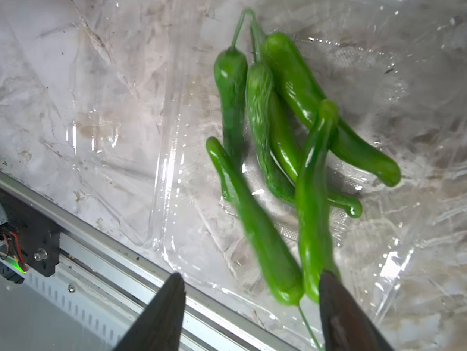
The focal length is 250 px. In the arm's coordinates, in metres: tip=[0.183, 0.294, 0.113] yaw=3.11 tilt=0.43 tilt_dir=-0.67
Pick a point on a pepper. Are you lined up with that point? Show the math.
Pepper: pixel (310, 194)
Going straight down, the gripper lands at: (292, 204)
Gap right in the picture ≈ 0.013 m
Gap up in the picture ≈ 0.018 m
Picture right, in the arm's axes = (cos(yaw), sin(yaw)) = (cos(3.11), sin(3.11)) = (-1.000, 0.032)
Picture up, in the arm's axes = (-sin(yaw), cos(yaw)) = (-0.032, -1.000)
Move = gap right × picture right + gap up × picture up = 0.013 × (-1.000, 0.032) + 0.018 × (-0.032, -1.000) = (-0.014, -0.018) m
Target = tip + move = (0.183, 0.294) + (-0.014, -0.018) = (0.169, 0.276) m
Length of the move = √((-0.014)² + (-0.018)²) = 0.023 m
Lined up (within 0.02 m)? 0.023 ≥ 0.02, so no
